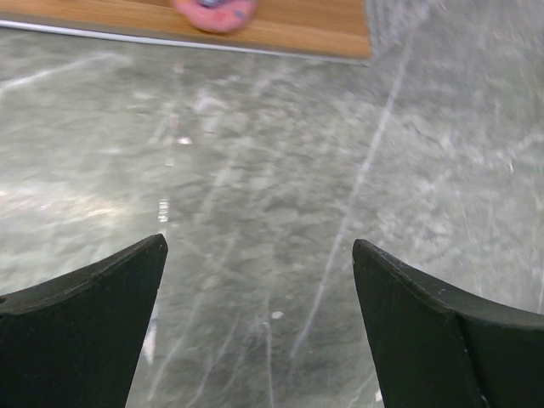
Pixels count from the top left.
| distance the bottom board near (323, 24) to the surface at (512, 246) | 28 cm |
| viewer distance to the surface at (324, 104) | 28 cm |
| the surface at (189, 123) or the surface at (372, 291) farther away | The surface at (189, 123) |
| the bottom board near (323, 24) distance from viewpoint | 28 cm |
| depth reading for the surface at (369, 173) | 29 cm |
| sensor-to-surface at (512, 246) distance | 33 cm |
| depth of the surface at (376, 342) | 11 cm |
